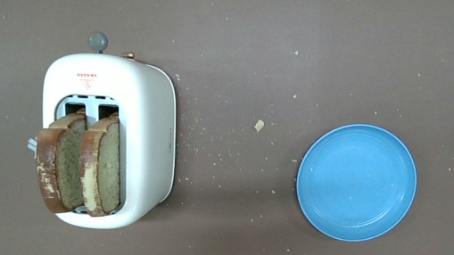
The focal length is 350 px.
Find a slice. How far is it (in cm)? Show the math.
Location: (58, 140)
Edges: (58, 212), (62, 117)
Apparent size = sqrt((62 - 58)^2 + (212 - 117)^2) = 95 px
Physical size ≈ 10.8 cm
Distance from the camera = focal length * physical size / apparent size = 350 * 10.8 / 95 = 39.8 cm
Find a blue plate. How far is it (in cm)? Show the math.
Location: (357, 171)
Edges: (297, 182), (416, 182)
Apparent size = 416 - 297 = 119 px
Physical size ≈ 19.6 cm
Distance from the camera = focal length * physical size / apparent size = 350 * 19.6 / 119 = 57.6 cm
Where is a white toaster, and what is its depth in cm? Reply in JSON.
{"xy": [103, 84], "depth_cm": 41.3}
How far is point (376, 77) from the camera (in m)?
0.562
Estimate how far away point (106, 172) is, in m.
0.394
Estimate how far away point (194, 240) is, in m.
0.616
